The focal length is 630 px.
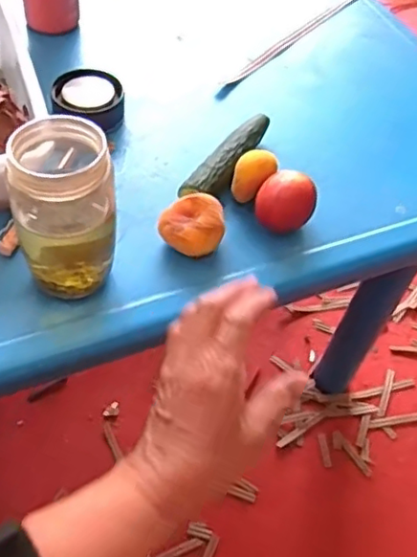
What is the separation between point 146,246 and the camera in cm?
55.9

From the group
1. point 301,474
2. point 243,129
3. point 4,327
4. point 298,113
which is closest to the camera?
point 4,327

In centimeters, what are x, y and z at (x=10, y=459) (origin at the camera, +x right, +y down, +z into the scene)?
(-29.2, 26.7, 93.9)

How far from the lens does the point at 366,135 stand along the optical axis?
692mm

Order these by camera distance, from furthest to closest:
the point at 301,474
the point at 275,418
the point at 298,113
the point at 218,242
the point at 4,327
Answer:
the point at 301,474 > the point at 298,113 > the point at 218,242 > the point at 4,327 > the point at 275,418

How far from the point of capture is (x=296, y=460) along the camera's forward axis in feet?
3.217

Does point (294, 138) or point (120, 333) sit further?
point (294, 138)

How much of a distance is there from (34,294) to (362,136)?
0.397 metres

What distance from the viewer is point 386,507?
3.162ft

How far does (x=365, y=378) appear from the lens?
107.6 centimetres

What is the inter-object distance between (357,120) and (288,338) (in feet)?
1.596

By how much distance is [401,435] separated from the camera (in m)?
1.026

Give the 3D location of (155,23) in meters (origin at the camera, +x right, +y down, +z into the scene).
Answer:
(-0.067, -0.320, 0.765)

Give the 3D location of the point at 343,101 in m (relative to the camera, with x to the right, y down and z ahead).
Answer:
(0.157, -0.205, 0.720)

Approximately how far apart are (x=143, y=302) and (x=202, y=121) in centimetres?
25.6

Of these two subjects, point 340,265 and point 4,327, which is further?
point 340,265

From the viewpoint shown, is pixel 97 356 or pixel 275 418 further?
pixel 97 356

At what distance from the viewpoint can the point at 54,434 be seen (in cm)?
95.1

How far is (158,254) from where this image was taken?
1.827ft

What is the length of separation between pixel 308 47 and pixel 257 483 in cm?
61.9

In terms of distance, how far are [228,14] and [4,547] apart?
67.9 cm

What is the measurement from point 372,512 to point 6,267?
68.8 cm

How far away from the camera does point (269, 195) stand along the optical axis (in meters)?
0.553
